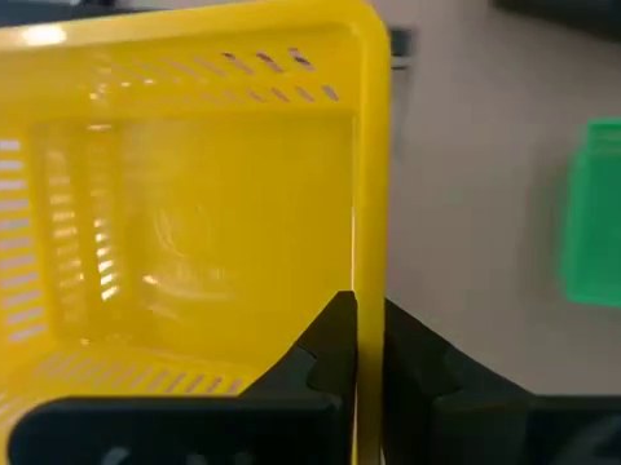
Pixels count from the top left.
Can you measure the yellow basket located at (150, 221) to pixel (577, 258)? Roughly is fine. Say it as you would aloud.
Answer: Thirty centimetres
I'd like the distance from the camera to the yellow basket located at (150, 221). Roughly is fine. Say it as you would aloud.
Answer: Twenty-one centimetres
What depth would a depth sensor at the camera report for pixel (109, 154)? Roughly is fine. Say it as you would aloud.
Answer: Twenty-one centimetres
Find which of pixel (599, 129) and pixel (387, 357) lies farther from the camera.
Answer: Pixel (599, 129)
Report the depth difference of pixel (577, 258) with respect to pixel (265, 199). Roughly is fine. Say it as you would aloud.
Answer: Twelve centimetres
Could you estimate how far pixel (53, 373) is from the camera? Roughly is fine. Say it as you would aloud.
Answer: Twenty centimetres
